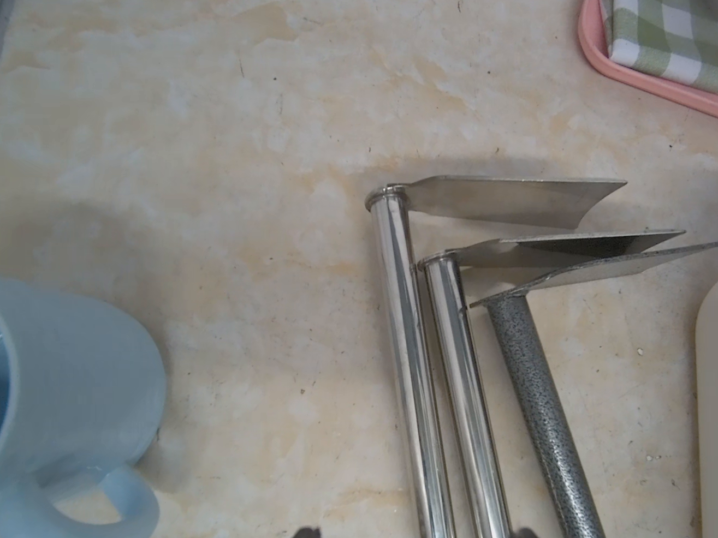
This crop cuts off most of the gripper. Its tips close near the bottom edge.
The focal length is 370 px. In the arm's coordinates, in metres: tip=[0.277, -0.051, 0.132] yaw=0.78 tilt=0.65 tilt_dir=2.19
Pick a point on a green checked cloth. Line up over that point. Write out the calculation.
Green checked cloth: pixel (666, 38)
Going straight down, the gripper lands at: (375, 454)
Gap right in the image ~ 0.201 m
Gap up in the image ~ 0.263 m
Image right, in the arm's axes = (cos(yaw), sin(yaw)) = (cos(0.78), sin(0.78)) = (0.711, 0.703)
Image up, in the arm's axes = (-sin(yaw), cos(yaw)) = (-0.703, 0.711)
Move = gap right * image right + gap up * image up = 0.201 * (0.711, 0.703) + 0.263 * (-0.703, 0.711) = (-0.042, 0.328) m
Goal = tip + move = (0.277, -0.051) + (-0.042, 0.328) = (0.235, 0.277) m
Length of the move = sqrt((-0.042)**2 + 0.328**2) = 0.331 m
Lined up before the move (within 0.02 m)? 0.331 >= 0.02, so no
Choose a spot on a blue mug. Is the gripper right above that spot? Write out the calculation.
Blue mug: pixel (18, 377)
Going straight down, the gripper lands at: (375, 454)
Gap right in the image ~ -0.127 m
Gap up in the image ~ 0.038 m
Image right, in the arm's axes = (cos(yaw), sin(yaw)) = (cos(0.78), sin(0.78)) = (0.711, 0.703)
Image up, in the arm's axes = (-sin(yaw), cos(yaw)) = (-0.703, 0.711)
Move = gap right * image right + gap up * image up = -0.127 * (0.711, 0.703) + 0.038 * (-0.703, 0.711) = (-0.117, -0.062) m
Goal = tip + move = (0.277, -0.051) + (-0.117, -0.062) = (0.160, -0.113) m
Length of the move = sqrt((-0.117)**2 + (-0.062)**2) = 0.132 m
Lined up (within 0.02 m)? 0.132 >= 0.02, so no
